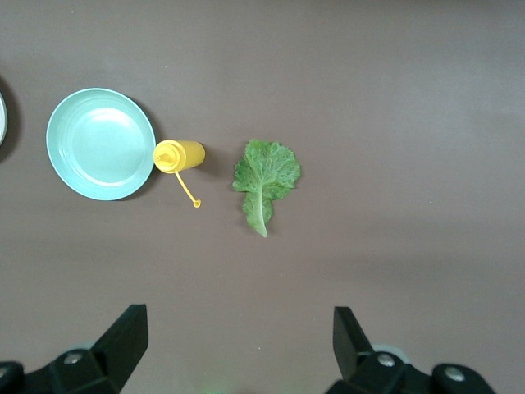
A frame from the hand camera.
If the arm must stay on the far side of the green lettuce leaf from the yellow squeeze bottle located at (174, 156), which side of the green lettuce leaf should it be on, right or left?
Right.
Pushing the green lettuce leaf away from the yellow squeeze bottle located at (174, 156): right or left, camera view?
Right.
